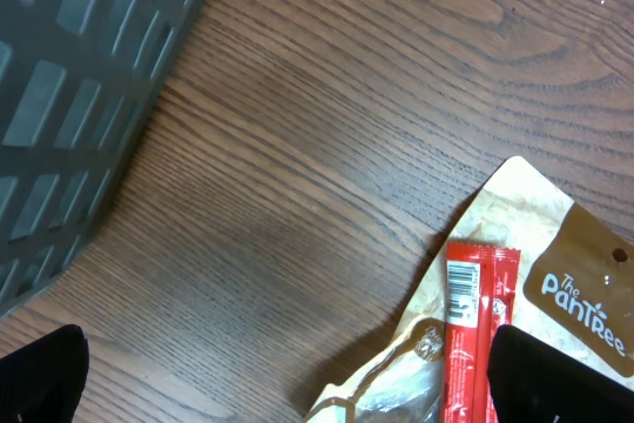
Input: From the middle of the image, which direction, left or right, should a sideways sweep go so that it meets the packet located at (584, 307) on its way to the border?
Output: right
Input: To touch the red stick pack located at (483, 266) and then the packet located at (584, 307), should the gripper travel to the right or left?
Output: right
